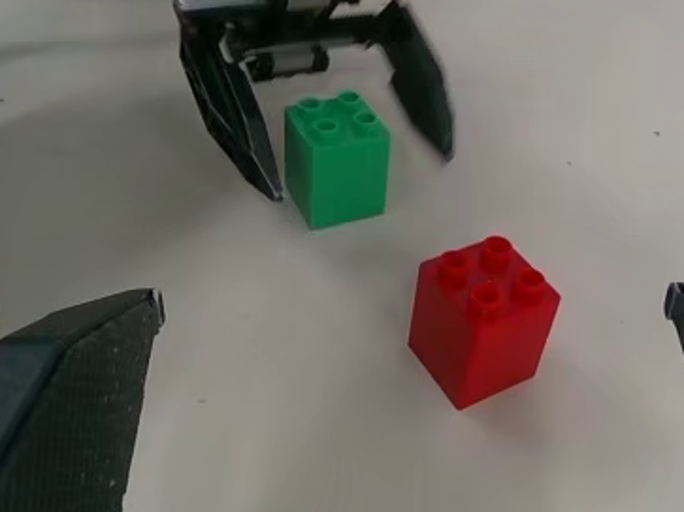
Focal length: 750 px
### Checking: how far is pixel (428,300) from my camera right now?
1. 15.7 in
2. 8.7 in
2.

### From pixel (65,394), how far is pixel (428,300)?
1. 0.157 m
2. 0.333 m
1.

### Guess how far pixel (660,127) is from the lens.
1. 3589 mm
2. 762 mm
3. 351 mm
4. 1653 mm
3.

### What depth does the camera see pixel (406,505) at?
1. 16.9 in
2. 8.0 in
2.

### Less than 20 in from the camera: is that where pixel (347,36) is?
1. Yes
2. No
1.

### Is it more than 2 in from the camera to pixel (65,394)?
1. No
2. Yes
2.

